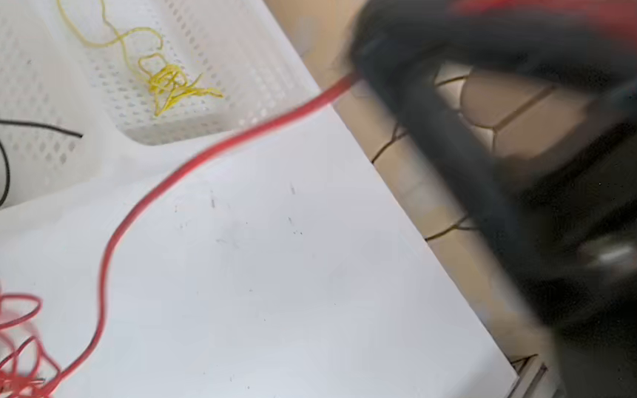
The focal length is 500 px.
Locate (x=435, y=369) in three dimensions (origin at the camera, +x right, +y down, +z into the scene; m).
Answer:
(0.120, 0.175, 0.586)

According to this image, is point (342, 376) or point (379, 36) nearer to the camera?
point (379, 36)

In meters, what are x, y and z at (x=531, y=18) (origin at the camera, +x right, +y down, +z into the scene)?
(0.037, -0.031, 0.101)

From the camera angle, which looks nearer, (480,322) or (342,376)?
(342,376)

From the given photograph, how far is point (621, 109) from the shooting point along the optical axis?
10.1cm

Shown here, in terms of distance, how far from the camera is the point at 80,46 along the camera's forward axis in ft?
1.547

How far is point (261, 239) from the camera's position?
0.515 metres

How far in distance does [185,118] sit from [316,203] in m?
0.180

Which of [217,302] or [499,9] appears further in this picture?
[217,302]

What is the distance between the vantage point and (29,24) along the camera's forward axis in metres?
0.331

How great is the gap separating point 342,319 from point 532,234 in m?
0.422

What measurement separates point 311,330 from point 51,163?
0.287m

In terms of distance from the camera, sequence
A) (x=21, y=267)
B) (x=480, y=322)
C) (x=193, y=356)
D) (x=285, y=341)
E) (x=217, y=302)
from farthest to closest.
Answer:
(x=480, y=322) > (x=285, y=341) > (x=217, y=302) > (x=193, y=356) > (x=21, y=267)

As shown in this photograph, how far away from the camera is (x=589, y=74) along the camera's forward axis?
10.0cm

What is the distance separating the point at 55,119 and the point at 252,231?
0.762ft

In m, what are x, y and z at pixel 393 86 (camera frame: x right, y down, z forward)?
(0.014, -0.022, 0.109)

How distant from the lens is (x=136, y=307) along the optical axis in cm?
38.7

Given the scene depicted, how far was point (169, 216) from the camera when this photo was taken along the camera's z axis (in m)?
0.452

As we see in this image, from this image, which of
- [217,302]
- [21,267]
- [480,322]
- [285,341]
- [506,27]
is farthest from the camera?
[480,322]

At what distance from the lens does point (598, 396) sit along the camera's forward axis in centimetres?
11.8

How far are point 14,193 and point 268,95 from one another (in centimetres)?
27.7

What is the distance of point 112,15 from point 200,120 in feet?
0.497

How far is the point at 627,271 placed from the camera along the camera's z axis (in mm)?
115
